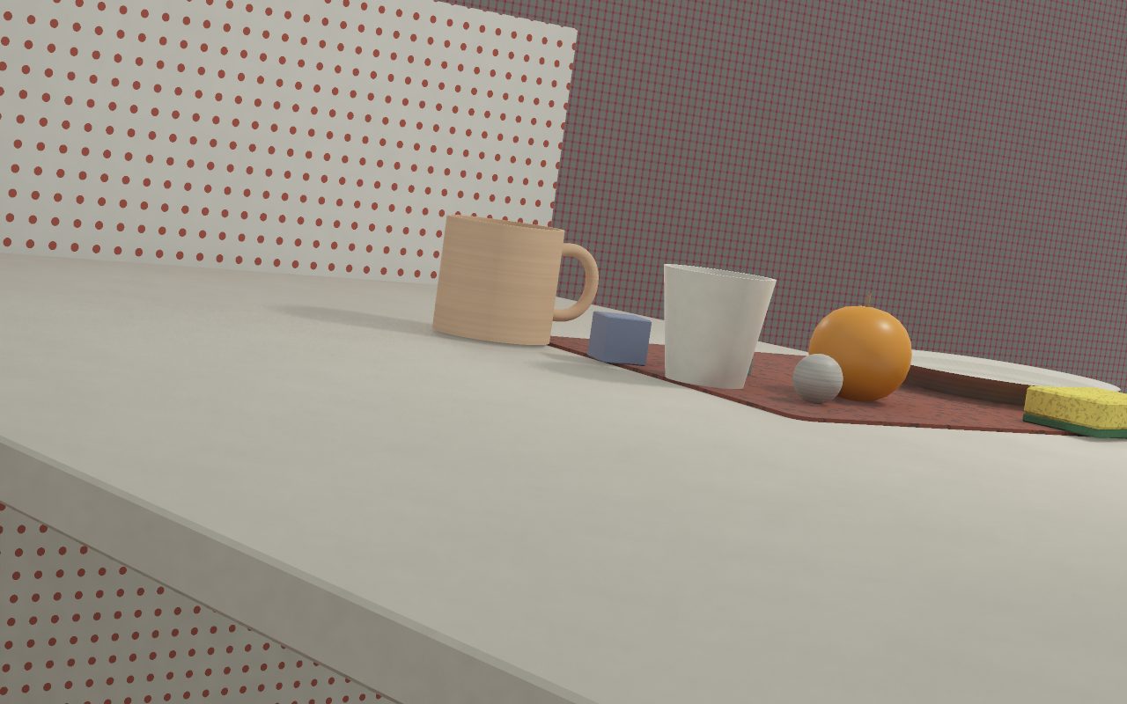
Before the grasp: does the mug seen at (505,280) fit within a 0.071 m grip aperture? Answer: no
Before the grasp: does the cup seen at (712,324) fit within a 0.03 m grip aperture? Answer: no
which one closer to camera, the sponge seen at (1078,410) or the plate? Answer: the sponge
